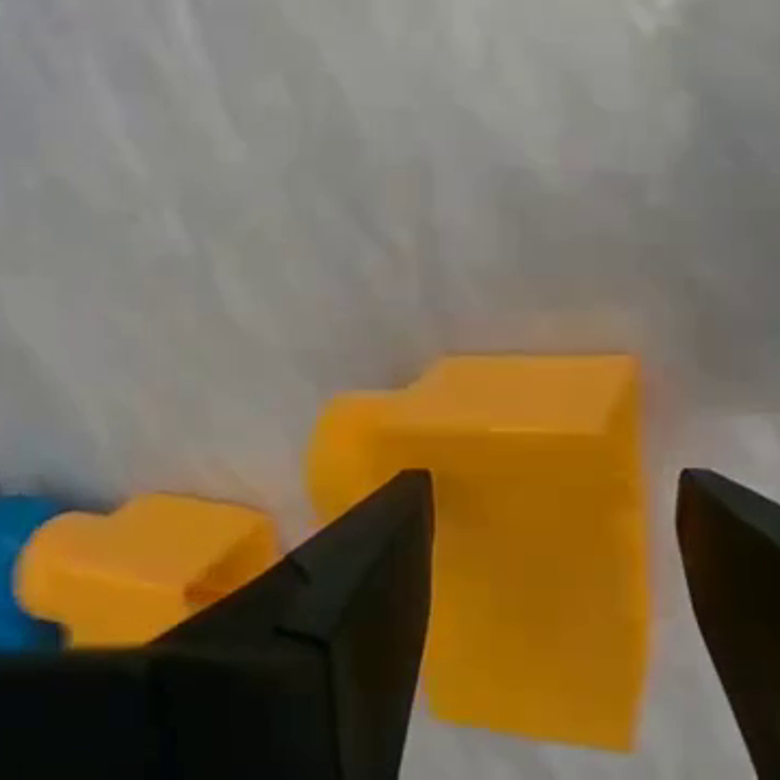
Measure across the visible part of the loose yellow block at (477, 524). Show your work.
Physical size ≈ 7.1 cm
Opposite edges: (477, 356), (477, 726)
Size in pixels = 726 − 356 = 370 px
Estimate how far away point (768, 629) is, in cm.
7.8
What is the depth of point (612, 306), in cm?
12.7
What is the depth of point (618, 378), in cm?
12.2
